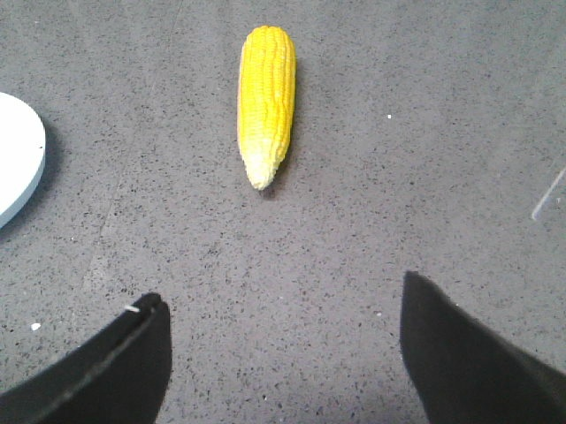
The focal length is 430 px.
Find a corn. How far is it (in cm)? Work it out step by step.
Position in the image: (268, 64)
Edges: (238, 106), (293, 109)
Span in pixels = sqrt((293 - 238)**2 + (109 - 106)**2) = 55 px
Actual span ~ 4.5 cm
Distance from the camera = focal length * actual span / span in pixels = 430 * 4.5 / 55 = 35.2 cm
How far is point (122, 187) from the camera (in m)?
0.349
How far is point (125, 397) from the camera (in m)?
0.087
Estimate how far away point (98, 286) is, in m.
0.297
